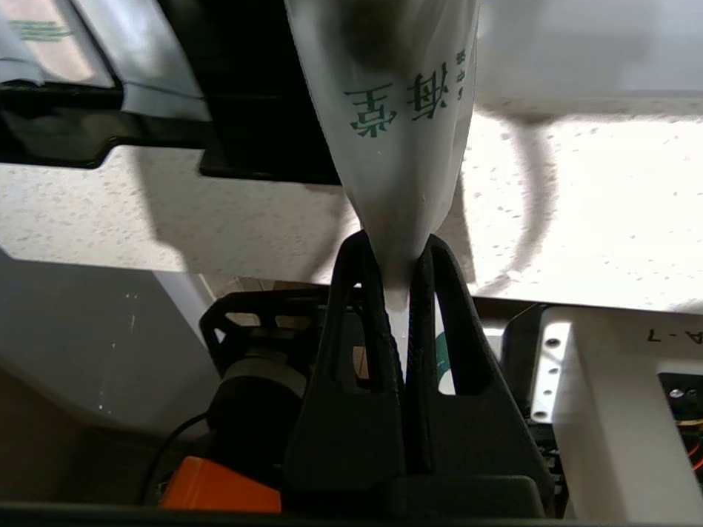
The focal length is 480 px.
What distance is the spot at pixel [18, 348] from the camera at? That's 118.4 centimeters.
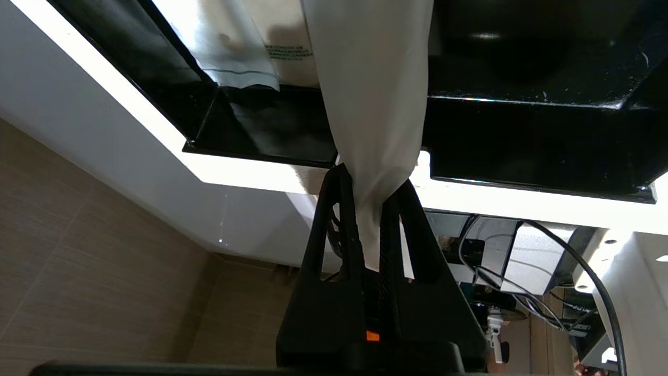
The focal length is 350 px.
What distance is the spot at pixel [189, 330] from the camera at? That's 147.8 centimeters.
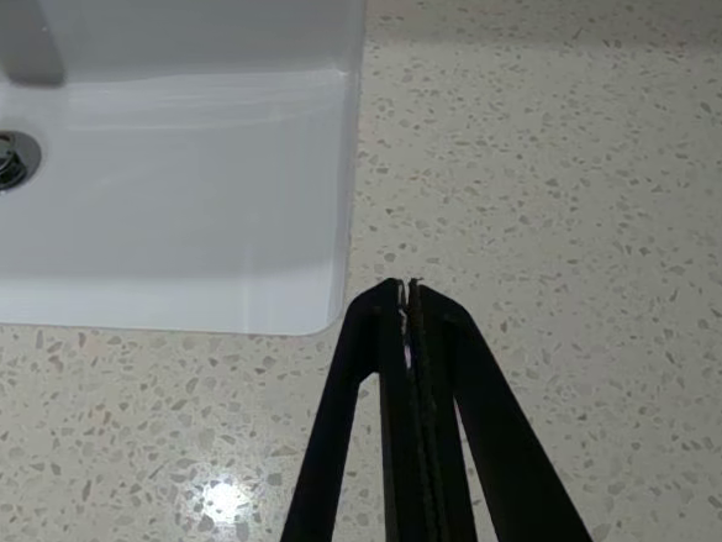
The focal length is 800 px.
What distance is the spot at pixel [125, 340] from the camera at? That's 26.5 centimeters.
